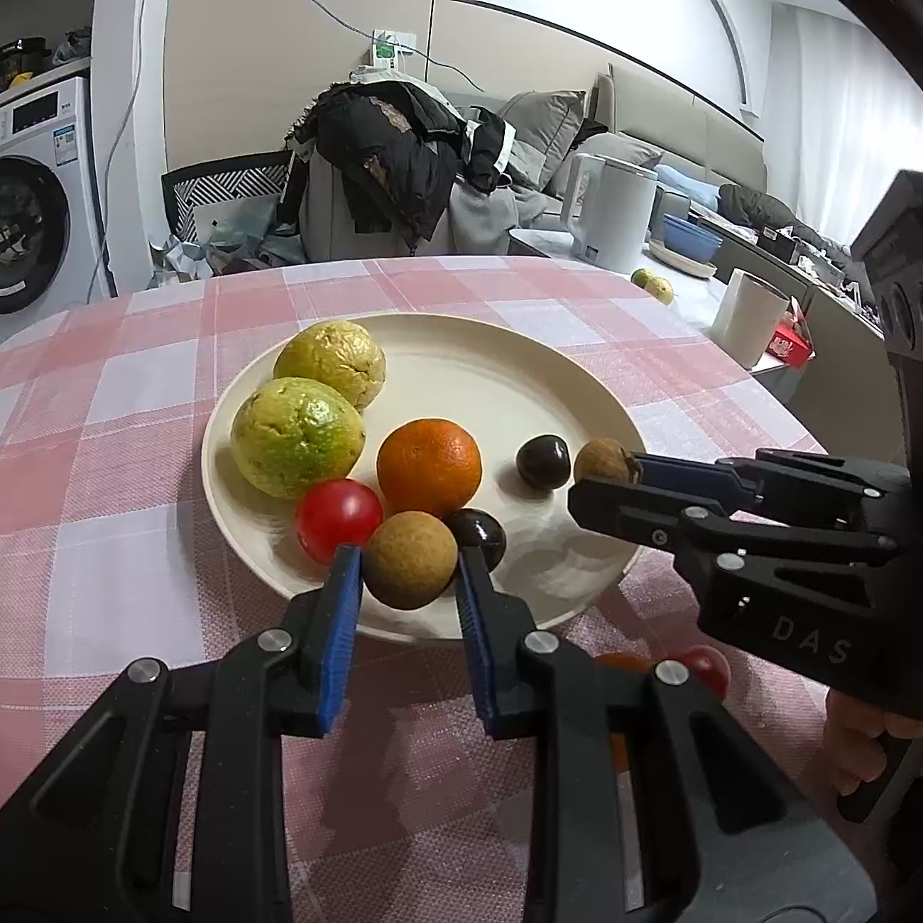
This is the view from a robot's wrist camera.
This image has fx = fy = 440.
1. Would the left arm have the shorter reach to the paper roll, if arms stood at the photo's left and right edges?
No
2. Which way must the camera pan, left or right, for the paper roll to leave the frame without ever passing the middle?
Left
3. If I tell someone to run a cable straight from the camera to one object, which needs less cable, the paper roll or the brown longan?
The brown longan
